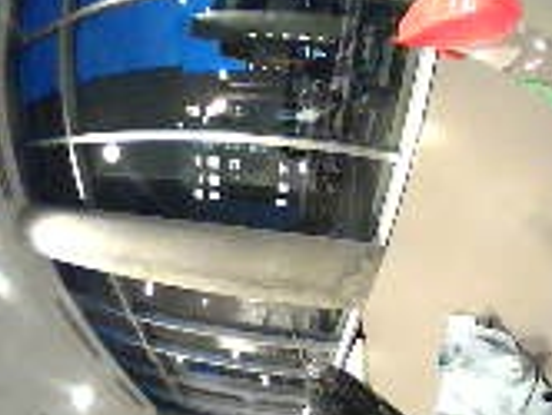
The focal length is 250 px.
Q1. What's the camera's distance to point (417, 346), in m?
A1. 0.509 m

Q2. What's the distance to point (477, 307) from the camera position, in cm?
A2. 33.1 cm

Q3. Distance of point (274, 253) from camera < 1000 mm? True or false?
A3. false

